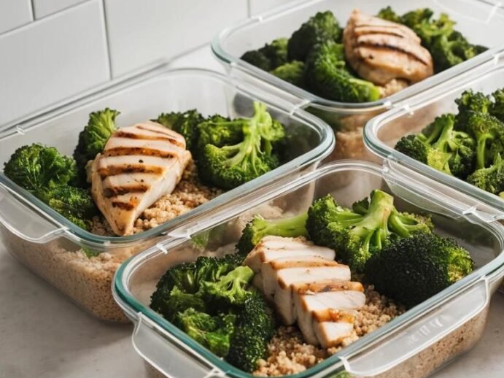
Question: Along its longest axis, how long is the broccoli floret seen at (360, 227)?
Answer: 69 mm or so.

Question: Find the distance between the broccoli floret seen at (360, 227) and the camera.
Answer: 945 mm.

